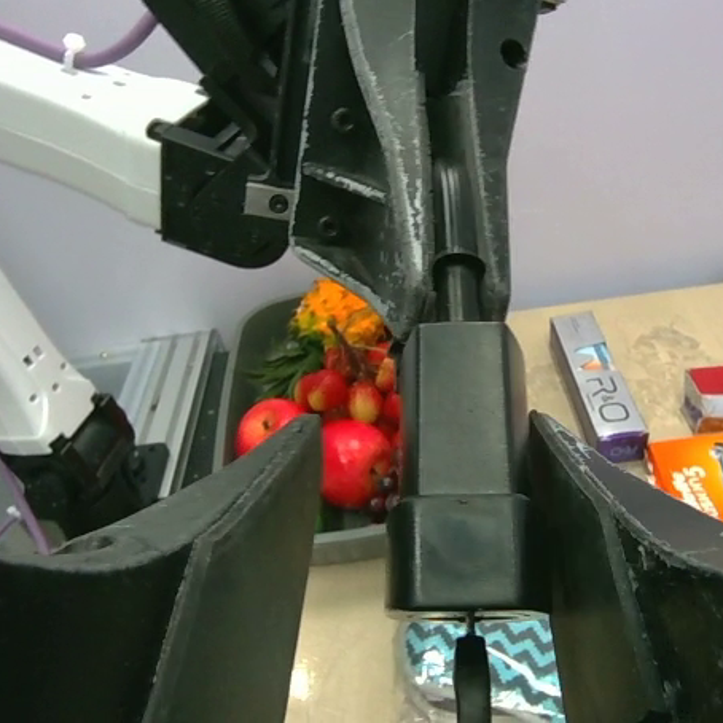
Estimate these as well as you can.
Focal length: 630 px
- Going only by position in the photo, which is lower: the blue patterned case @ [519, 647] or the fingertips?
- The blue patterned case @ [519, 647] is lower in the photo.
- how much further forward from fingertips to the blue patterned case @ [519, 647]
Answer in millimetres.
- 29 millimeters more.
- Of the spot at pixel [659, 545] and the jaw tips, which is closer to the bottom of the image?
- The spot at pixel [659, 545] is nearer the bottom of the image than the jaw tips.
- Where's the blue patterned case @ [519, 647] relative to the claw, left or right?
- Going by the photo, right.
